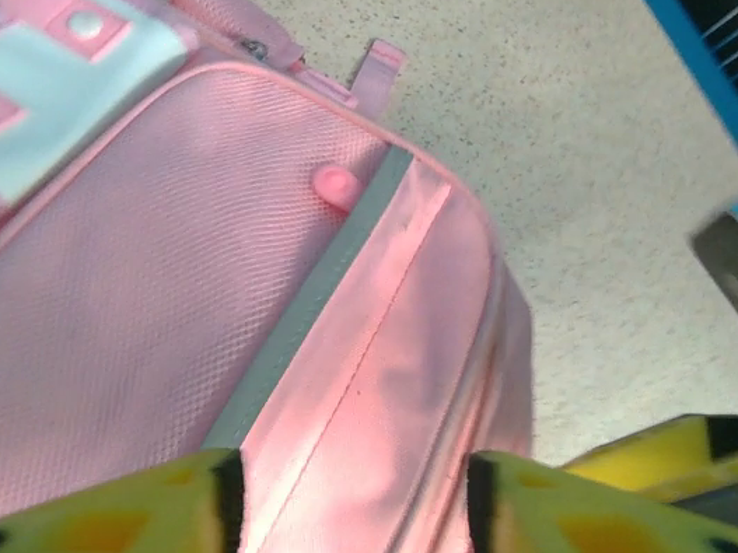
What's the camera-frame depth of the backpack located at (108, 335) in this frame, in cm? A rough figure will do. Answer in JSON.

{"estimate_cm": 17}

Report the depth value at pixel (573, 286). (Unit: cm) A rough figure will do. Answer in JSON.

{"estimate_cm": 41}

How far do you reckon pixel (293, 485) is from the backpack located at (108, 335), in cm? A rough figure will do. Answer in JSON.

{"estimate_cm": 8}

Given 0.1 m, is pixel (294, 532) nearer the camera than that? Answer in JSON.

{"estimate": false}

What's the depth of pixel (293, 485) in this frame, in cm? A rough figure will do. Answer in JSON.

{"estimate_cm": 17}

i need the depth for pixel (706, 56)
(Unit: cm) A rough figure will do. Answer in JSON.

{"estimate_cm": 58}

